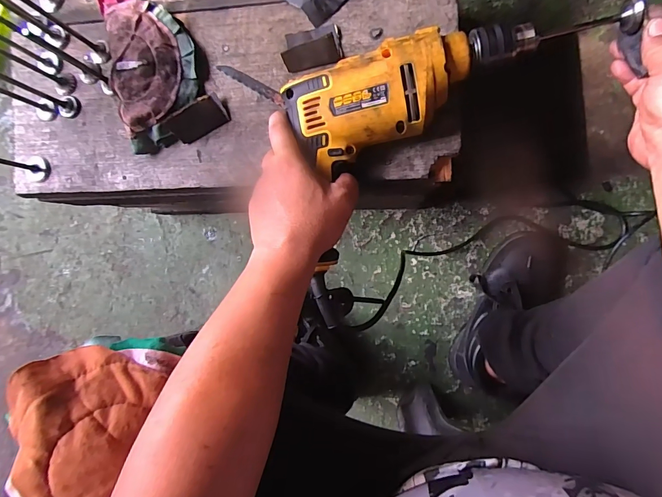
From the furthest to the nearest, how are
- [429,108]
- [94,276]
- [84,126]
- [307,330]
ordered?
[94,276] → [307,330] → [84,126] → [429,108]

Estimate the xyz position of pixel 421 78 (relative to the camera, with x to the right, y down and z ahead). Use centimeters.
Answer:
(8.1, -15.0, 32.6)

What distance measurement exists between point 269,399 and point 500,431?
23.5cm

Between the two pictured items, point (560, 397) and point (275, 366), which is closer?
point (275, 366)

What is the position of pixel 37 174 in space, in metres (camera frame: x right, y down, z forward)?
(-0.348, -0.088, 0.448)

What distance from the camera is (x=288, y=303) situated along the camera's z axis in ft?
0.966

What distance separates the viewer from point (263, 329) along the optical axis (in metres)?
0.276

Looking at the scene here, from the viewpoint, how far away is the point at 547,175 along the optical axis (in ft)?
2.151

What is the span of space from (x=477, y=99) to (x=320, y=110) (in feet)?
1.379

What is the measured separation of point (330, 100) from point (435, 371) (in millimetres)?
528

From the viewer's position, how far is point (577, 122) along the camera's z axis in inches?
25.40

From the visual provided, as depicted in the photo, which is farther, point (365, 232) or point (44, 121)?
point (365, 232)

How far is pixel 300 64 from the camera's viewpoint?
0.400 meters

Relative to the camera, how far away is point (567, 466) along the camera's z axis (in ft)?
1.010

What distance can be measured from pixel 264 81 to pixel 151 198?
209 mm

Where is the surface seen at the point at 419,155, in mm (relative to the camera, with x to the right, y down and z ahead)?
(94, -97, 388)

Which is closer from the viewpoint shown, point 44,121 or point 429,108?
point 429,108

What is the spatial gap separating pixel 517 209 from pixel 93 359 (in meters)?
0.650

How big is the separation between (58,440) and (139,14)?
0.418 m

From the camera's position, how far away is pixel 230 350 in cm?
26.0

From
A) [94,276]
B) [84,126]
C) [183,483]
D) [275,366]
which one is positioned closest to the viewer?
[183,483]

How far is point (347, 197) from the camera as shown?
34.8 cm

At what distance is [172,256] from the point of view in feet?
2.456
